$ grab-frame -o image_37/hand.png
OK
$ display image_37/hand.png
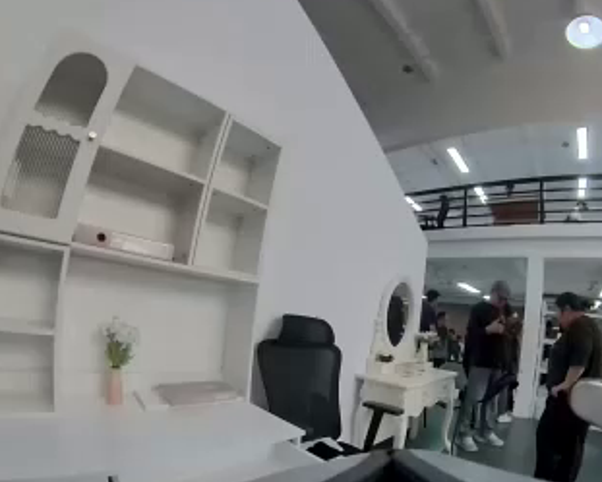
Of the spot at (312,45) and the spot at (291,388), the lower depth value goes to the spot at (291,388).
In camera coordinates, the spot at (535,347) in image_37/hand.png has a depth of 2.9m.
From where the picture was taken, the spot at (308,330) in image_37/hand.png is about 1.6m away.
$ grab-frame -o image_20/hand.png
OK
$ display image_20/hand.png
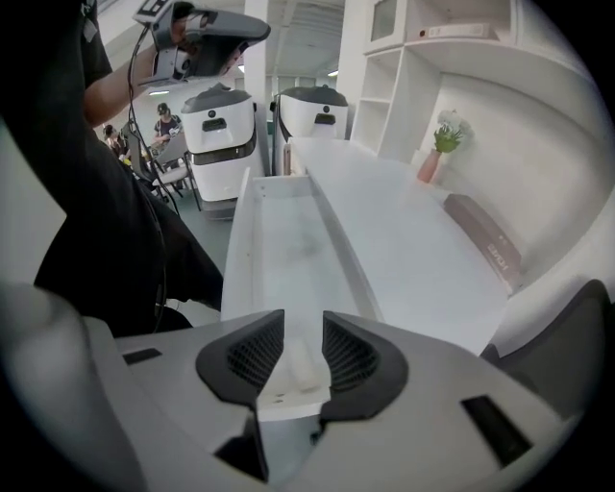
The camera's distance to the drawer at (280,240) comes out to 0.4m.
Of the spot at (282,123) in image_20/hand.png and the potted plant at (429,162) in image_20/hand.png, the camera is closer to the potted plant at (429,162) in image_20/hand.png.
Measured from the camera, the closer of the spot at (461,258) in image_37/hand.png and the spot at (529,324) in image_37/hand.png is the spot at (529,324) in image_37/hand.png.
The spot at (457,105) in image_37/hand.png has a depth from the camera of 4.8m.
